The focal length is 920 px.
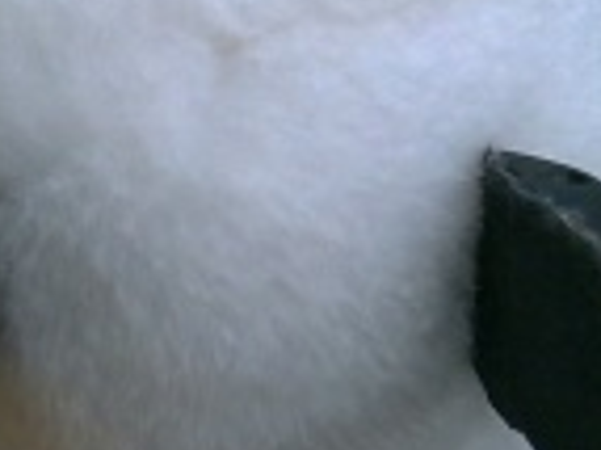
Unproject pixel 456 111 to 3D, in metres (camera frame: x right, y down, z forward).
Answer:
(0.015, -0.011, 0.096)

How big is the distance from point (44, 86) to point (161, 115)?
0.014 meters

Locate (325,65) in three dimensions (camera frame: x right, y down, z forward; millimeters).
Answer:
(2, -18, 103)

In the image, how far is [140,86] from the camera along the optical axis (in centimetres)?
9.8

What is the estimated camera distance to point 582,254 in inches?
3.19

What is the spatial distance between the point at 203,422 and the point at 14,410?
0.072 ft

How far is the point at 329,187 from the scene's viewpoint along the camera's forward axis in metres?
0.100

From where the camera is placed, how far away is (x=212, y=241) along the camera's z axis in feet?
0.324

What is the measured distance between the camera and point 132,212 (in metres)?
0.097

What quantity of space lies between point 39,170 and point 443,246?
41 millimetres

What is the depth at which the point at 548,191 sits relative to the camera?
0.294ft

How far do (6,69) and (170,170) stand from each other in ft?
0.067

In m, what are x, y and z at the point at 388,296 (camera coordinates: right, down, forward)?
(0.008, 0.007, 0.093)

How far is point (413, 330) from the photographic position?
0.095m

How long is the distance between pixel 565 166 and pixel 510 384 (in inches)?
0.86

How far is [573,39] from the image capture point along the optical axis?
0.345ft

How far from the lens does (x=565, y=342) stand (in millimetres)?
84
